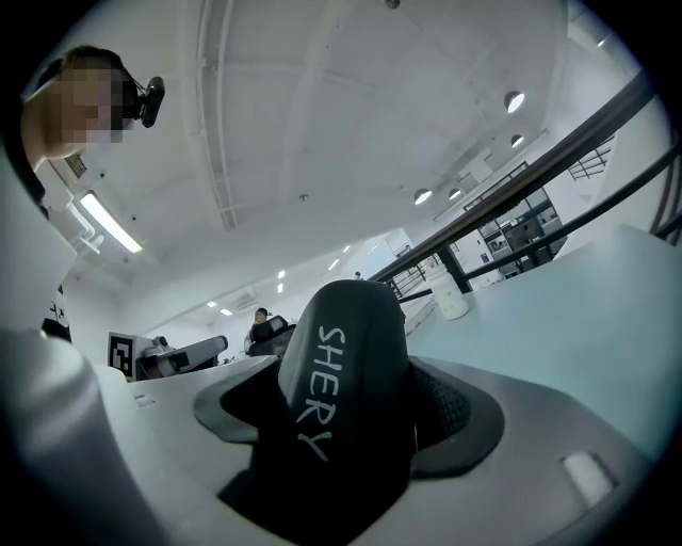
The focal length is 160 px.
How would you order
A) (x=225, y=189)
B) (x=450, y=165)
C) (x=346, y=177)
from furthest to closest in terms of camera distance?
(x=450, y=165), (x=346, y=177), (x=225, y=189)

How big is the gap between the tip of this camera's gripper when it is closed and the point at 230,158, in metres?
2.932

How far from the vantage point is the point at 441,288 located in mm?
425

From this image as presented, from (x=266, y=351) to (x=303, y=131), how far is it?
3049mm

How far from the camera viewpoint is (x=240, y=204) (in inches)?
101.30

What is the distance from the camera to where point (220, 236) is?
2685 mm

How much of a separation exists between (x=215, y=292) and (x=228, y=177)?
2.028m

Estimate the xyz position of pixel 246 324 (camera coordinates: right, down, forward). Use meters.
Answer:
(-3.780, 1.956, 5.776)

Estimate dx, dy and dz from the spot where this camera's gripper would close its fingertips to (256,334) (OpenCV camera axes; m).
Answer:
(-0.773, 0.485, 1.230)

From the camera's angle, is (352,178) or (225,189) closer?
(225,189)

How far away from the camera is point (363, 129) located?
2.349m

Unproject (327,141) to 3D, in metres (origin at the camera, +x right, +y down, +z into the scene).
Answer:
(-0.233, -2.373, 2.340)

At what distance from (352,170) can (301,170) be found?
46.58 inches

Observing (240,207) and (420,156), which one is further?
(420,156)

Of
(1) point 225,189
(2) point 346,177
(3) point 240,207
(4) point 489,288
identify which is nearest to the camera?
(4) point 489,288

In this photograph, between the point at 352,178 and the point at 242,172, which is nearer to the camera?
the point at 242,172

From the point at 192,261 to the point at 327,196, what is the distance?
3.222 m

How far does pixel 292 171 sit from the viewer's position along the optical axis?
2594 millimetres

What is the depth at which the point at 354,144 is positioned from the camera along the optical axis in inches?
102.24

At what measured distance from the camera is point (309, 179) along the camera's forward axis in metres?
2.958

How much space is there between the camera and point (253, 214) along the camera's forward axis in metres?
2.979

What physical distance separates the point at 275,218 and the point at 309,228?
0.776m

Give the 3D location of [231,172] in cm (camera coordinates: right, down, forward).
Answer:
(-170.7, -162.5, 197.1)

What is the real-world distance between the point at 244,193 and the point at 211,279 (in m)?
1.707

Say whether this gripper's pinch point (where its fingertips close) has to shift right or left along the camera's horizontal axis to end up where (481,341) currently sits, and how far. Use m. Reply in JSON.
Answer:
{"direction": "right", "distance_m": 0.301}

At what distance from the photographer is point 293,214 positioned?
334.4 centimetres

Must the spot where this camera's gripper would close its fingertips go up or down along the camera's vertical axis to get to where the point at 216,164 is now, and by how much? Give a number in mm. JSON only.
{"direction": "up", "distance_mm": 1605}
